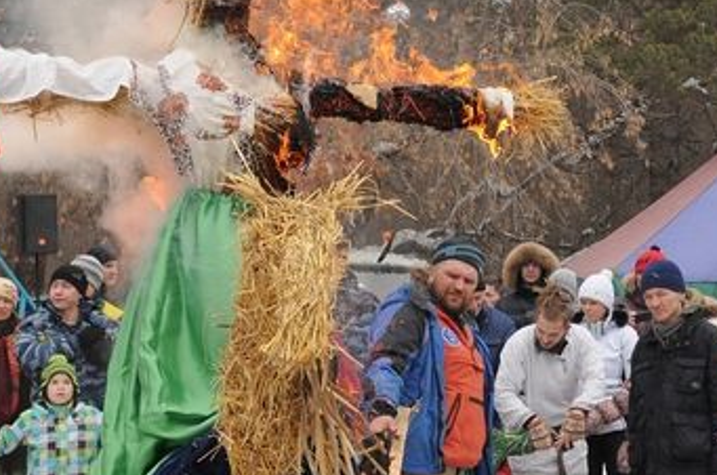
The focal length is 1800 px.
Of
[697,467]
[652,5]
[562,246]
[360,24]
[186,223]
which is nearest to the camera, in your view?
[186,223]

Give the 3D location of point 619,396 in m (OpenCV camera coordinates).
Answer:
(1.35, 0.82, 9.25)

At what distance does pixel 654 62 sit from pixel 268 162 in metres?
16.5

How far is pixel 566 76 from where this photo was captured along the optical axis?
21708 mm

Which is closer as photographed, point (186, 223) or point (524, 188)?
point (186, 223)

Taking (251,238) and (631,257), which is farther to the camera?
(631,257)

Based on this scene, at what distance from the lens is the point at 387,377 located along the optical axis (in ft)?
24.7

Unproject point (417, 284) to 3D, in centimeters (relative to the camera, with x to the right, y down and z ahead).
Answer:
(26, 21, 784)

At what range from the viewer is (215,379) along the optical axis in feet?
14.4

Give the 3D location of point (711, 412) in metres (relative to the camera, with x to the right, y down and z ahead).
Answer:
(1.49, 0.74, 7.49)

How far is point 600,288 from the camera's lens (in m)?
9.87

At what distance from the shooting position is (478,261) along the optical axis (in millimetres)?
8053

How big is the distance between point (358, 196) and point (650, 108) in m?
20.0

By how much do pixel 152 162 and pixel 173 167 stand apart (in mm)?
107

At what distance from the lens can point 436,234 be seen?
19.7 m

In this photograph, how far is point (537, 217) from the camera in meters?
24.5

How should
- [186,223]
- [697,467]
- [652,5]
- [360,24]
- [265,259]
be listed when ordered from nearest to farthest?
[265,259] → [186,223] → [697,467] → [360,24] → [652,5]

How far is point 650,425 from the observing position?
764 centimetres

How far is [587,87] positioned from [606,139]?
2.23 meters

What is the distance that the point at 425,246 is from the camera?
61.9ft

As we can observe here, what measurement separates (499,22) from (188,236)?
18999 millimetres

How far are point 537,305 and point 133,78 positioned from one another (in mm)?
5331
